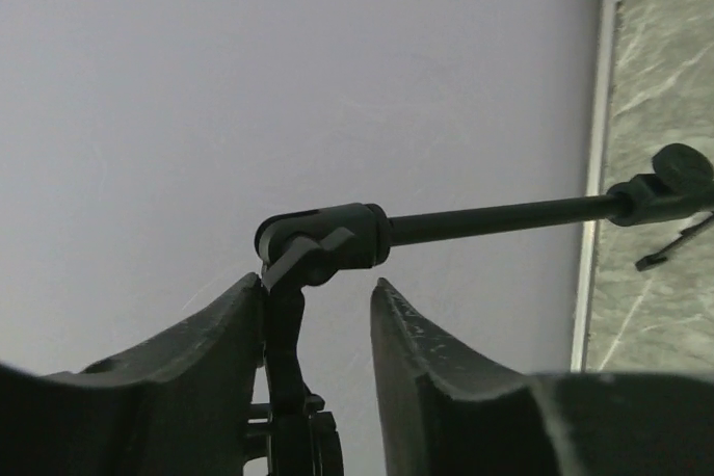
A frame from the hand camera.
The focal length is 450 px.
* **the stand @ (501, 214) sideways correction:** right: 6.6 cm
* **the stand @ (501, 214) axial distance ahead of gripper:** 2.8 cm
